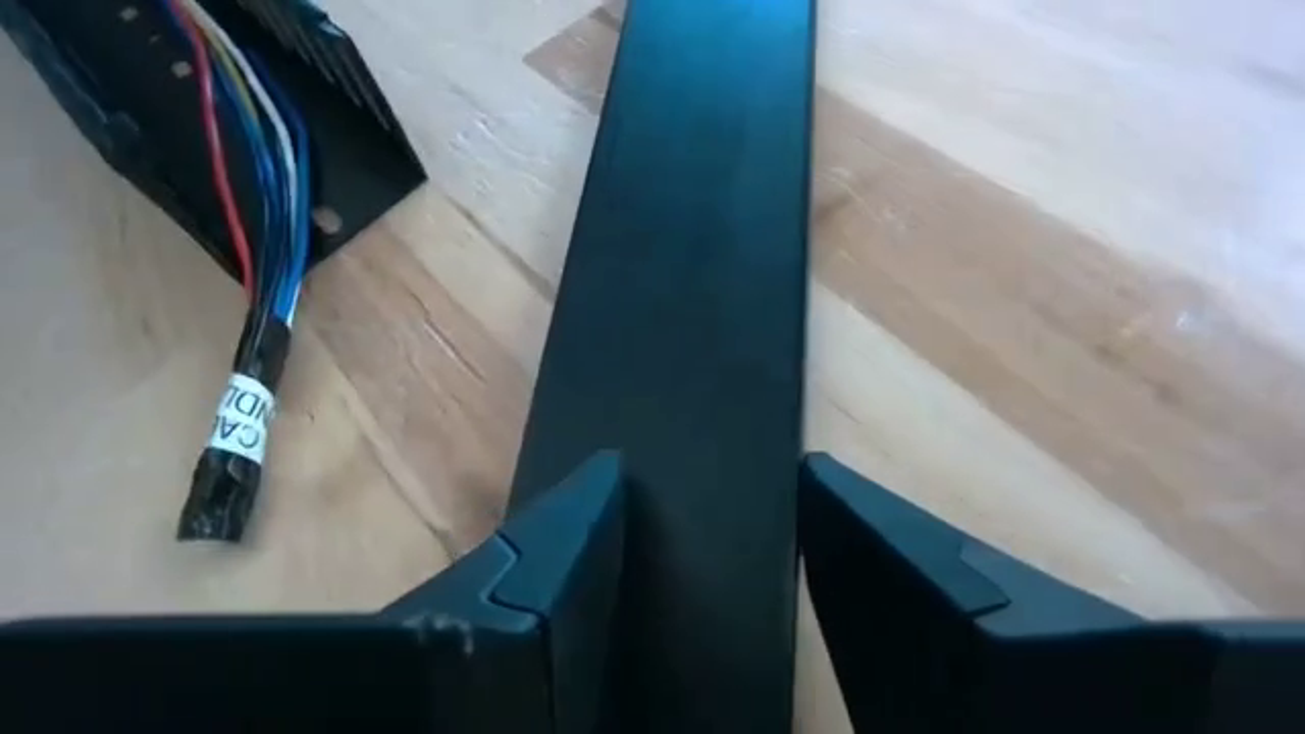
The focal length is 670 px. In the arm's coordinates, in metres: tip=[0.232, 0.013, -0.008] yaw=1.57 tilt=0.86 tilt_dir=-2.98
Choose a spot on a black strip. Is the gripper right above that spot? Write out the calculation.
Black strip: pixel (667, 386)
Where the gripper would land: (721, 488)
Gap right in the picture ~ -0.009 m
Gap up in the picture ~ 0.020 m
Picture right, in the arm's axes = (cos(yaw), sin(yaw)) = (cos(1.57), sin(1.57)) = (0.001, 1.000)
Picture up, in the arm's axes = (-sin(yaw), cos(yaw)) = (-1.000, 0.001)
Move = gap right * picture right + gap up * picture up = -0.009 * (0.001, 1.000) + 0.020 * (-1.000, 0.001) = (-0.020, -0.009) m
Target = tip + move = (0.232, 0.013) + (-0.020, -0.009) = (0.212, 0.004) m
Distance to move = sqrt((-0.020)**2 + (-0.009)**2) = 0.022 m
Lined up (within 0.02 m)? 0.022 >= 0.02, so no
